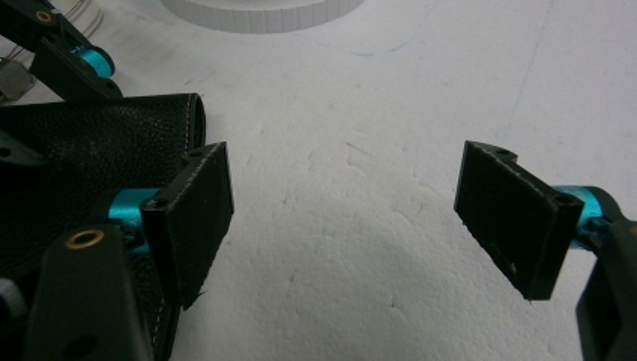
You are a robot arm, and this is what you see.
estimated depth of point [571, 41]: 207mm
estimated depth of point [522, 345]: 108mm
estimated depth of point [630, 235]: 61mm
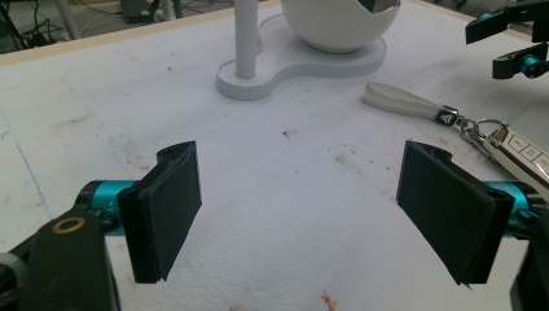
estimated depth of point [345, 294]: 155mm
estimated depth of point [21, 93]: 254mm
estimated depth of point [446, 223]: 81mm
